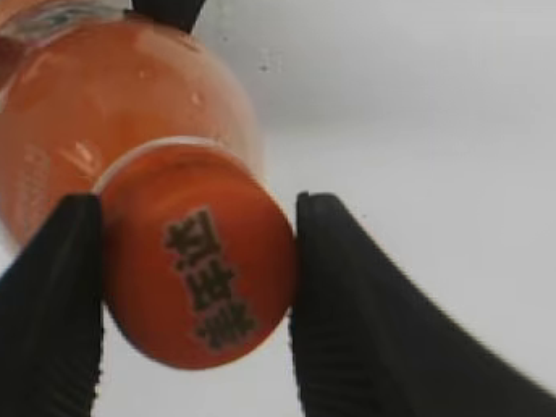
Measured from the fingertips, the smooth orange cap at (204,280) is 0.5in away.
